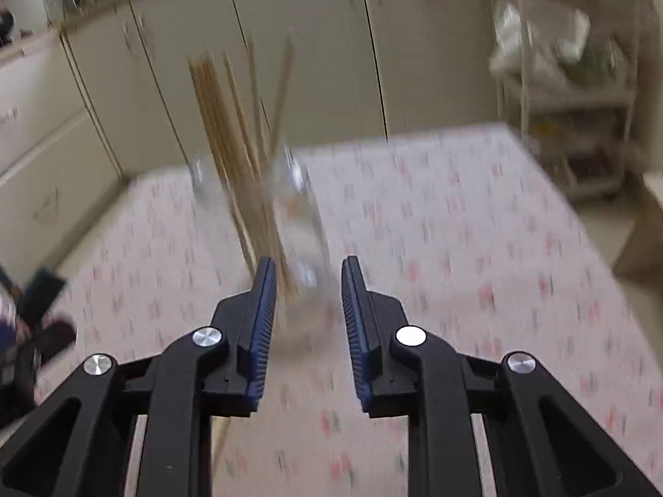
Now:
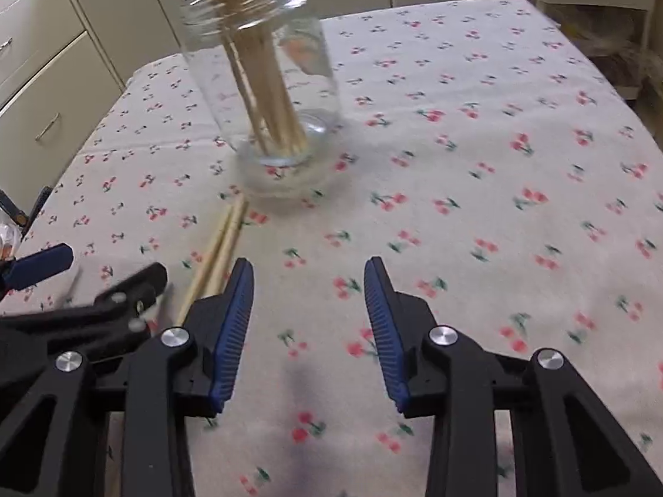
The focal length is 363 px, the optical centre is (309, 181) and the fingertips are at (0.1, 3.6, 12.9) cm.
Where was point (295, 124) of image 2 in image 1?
[289, 277]
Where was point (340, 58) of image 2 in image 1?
[332, 206]
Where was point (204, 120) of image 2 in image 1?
[207, 259]
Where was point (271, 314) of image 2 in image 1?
[268, 441]
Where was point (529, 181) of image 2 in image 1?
[491, 332]
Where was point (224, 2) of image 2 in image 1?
[232, 179]
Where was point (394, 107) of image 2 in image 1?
[378, 261]
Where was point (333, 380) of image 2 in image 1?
[319, 492]
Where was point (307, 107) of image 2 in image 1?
[300, 260]
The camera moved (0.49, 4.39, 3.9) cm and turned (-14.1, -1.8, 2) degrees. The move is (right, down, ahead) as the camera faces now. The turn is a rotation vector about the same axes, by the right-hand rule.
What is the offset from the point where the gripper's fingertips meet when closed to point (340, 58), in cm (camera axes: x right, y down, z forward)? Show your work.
Same point in image 1: (332, 206)
Lens distortion: too large to triangulate
Depth by eye ≈ 31.9 cm
Right of the camera ≈ 2.8 cm
Down from the camera ≈ -11.3 cm
From the fingertips = (right, down, depth) - fingertips = (2.8, -11.3, 31.9) - (0.1, 3.6, 12.9) = (2.7, -14.9, 19.0) cm
If I closed now, would that point be between the fingertips? no
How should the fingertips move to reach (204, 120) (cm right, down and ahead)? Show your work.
Same point in image 1: (207, 259)
Lens distortion: too large to triangulate
Depth by eye ≈ 30.6 cm
Right of the camera ≈ -9.2 cm
Down from the camera ≈ -5.3 cm
From the fingertips = (right, down, depth) - fingertips = (-9.2, -5.3, 30.6) - (0.1, 3.6, 12.9) = (-9.3, -8.9, 17.7) cm
If I closed now, would that point be between the fingertips? no
